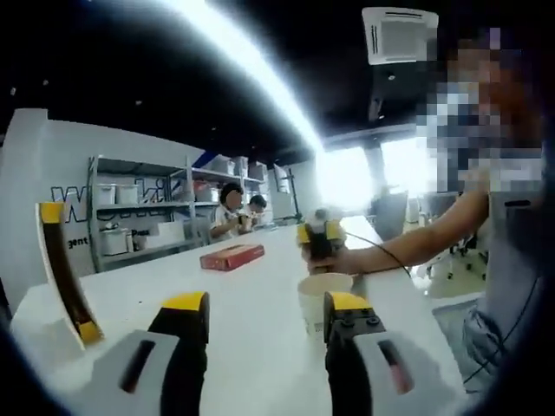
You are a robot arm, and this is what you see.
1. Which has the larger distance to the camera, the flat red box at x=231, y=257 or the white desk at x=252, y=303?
The farther one is the flat red box.
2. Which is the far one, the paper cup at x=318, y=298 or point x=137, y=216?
That's point x=137, y=216.
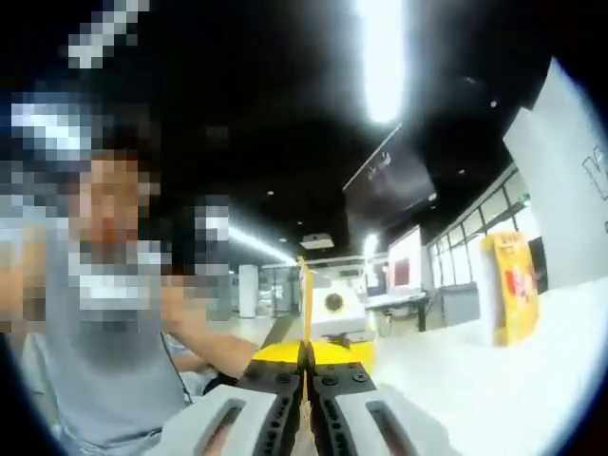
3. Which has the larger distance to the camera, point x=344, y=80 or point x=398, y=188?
The farther one is point x=344, y=80.
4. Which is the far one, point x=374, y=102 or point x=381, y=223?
That's point x=374, y=102.
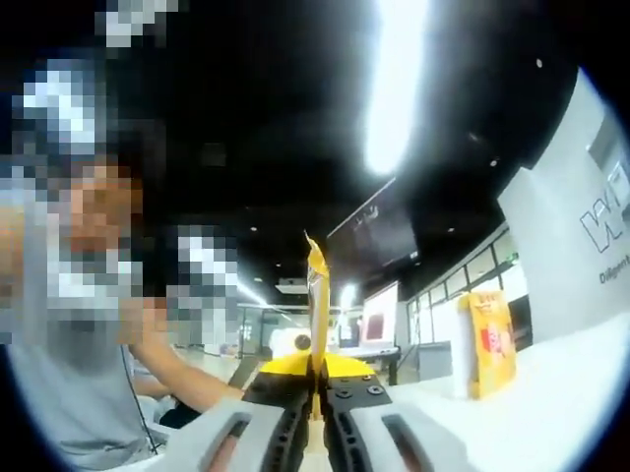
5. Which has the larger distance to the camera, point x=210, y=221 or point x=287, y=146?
The farther one is point x=210, y=221.
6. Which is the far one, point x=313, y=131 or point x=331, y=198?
That's point x=331, y=198.
